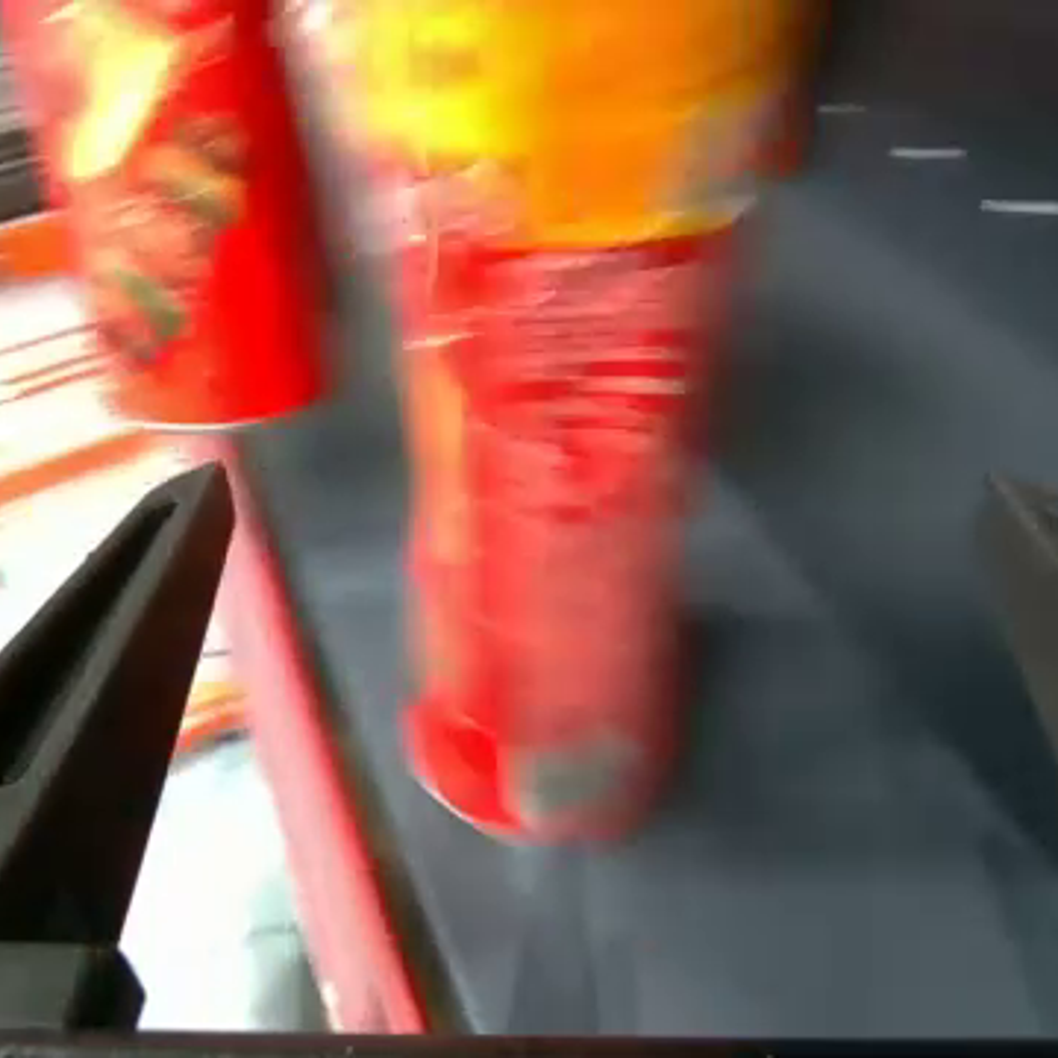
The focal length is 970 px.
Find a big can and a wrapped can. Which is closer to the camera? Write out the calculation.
Big can: pixel (163, 207), depth ≈ 24.4 cm
Wrapped can: pixel (545, 530), depth ≈ 20.0 cm
Depths: 20.0 < 24.4
Closer to the camera: wrapped can
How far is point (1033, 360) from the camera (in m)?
0.369
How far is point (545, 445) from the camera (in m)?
0.189
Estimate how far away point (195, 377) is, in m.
0.268
